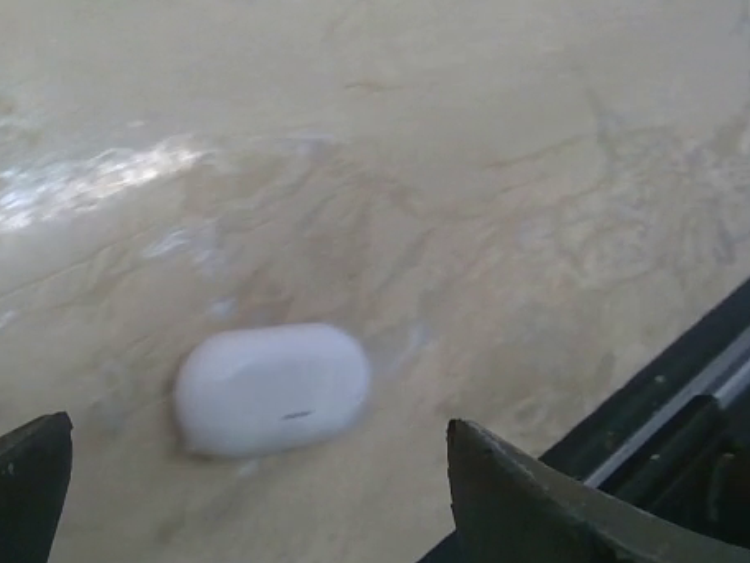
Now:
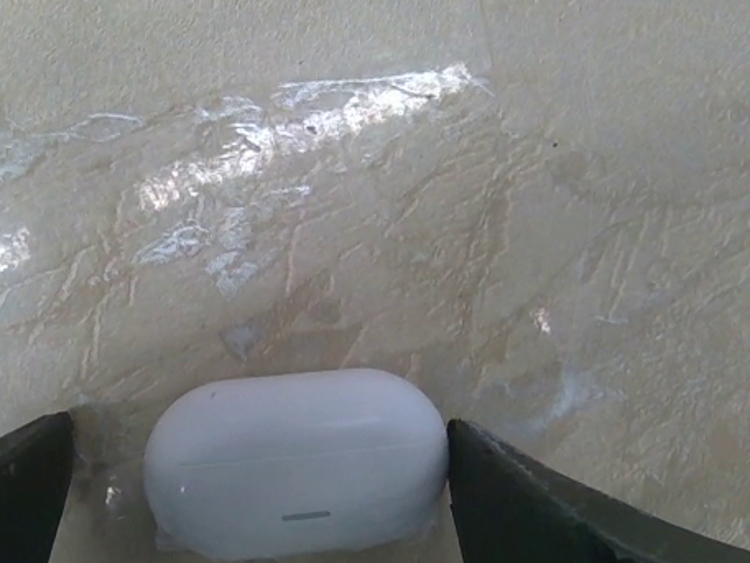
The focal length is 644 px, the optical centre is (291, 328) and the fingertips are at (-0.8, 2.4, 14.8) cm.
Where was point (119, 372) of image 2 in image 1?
[136, 339]
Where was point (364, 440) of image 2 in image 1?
[325, 362]
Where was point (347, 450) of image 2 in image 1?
[316, 369]
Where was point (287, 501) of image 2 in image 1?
[283, 406]
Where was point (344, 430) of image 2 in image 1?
[313, 356]
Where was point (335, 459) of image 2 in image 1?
[310, 376]
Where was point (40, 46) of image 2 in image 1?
[66, 99]
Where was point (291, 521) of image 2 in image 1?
[287, 419]
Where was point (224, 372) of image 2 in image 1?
[215, 331]
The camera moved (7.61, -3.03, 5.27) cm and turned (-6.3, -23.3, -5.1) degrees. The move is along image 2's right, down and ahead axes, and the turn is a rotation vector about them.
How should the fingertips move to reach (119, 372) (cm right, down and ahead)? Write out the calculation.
In image 1: (136, 339)
Lens distortion: small
Without the rotation = (136, 339) rotated by (6.3, 23.3, 5.1) degrees = (405, 265)
Parallax in x = 405 - 119 = 286 px
Pixels from centre = 405 - 291 = 114 px
Depth = (focal length * move right - pixels from centre * move ahead) / parallax = (644 * 7.61 - 114 * 5.27) / 286 = (4900.84 - 600.78) / 286 = 4300.06 / 286 = 15.0 cm
Right of the camera = (x - centre x) * depth / focal length = (119 - 291) * 15.0 / 644 = -4.0 cm
Down from the camera = (y - centre y) * depth / focal length = (372 - 328) * 15.0 / 644 = 1.0 cm
Offset = (right, down, depth) - fingertips = (-4.0, 1.0, 15.0) - (-0.8, 2.4, 14.8) = (-3.2, -1.4, 0.2) cm
Between the fingers? maybe
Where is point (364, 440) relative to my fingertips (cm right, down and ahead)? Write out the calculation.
In image 1: (325, 362)
Lens distortion: small
Without the rotation = (325, 362) rotated by (6.3, 23.3, 5.1) degrees = (609, 306)
Parallax in x = 609 - 364 = 245 px
Pixels from centre = 609 - 291 = 318 px
Depth = (focal length * move right - pixels from centre * move ahead) / parallax = (644 * 7.61 - 318 * 5.27) / 245 = (4900.84 - 1675.86) / 245 = 3224.98 / 245 = 13.2 cm
Right of the camera = (x - centre x) * depth / focal length = (364 - 291) * 13.2 / 644 = 1.5 cm
Down from the camera = (y - centre y) * depth / focal length = (440 - 328) * 13.2 / 644 = 2.3 cm
Offset = (right, down, depth) - fingertips = (1.5, 2.3, 13.2) - (-0.8, 2.4, 14.8) = (2.3, -0.1, -1.6) cm
Between the fingers? maybe
